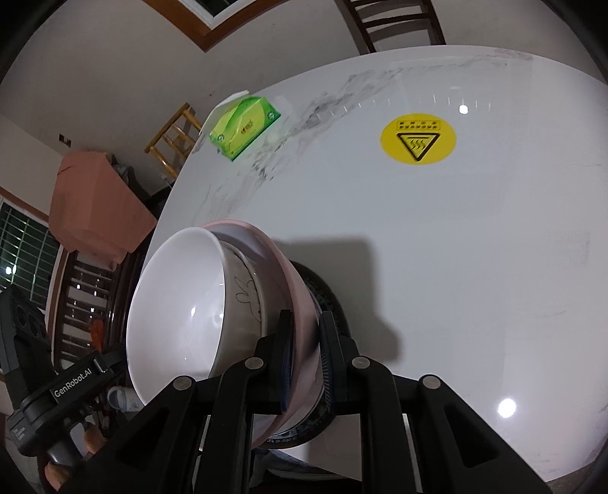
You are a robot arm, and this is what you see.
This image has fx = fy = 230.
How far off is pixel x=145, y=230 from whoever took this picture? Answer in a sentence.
Along the camera's viewing axis, pixel x=145, y=230 is 1.821 metres out.
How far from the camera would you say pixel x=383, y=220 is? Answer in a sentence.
The camera depth at pixel x=383, y=220 is 0.227 metres.
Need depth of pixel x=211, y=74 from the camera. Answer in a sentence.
The camera sees pixel x=211, y=74 at a depth of 0.891 metres.
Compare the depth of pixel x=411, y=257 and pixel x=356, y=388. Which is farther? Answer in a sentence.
Given pixel x=411, y=257 and pixel x=356, y=388, the farther one from the lens is pixel x=411, y=257.
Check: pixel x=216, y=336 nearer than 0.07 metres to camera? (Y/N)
N.
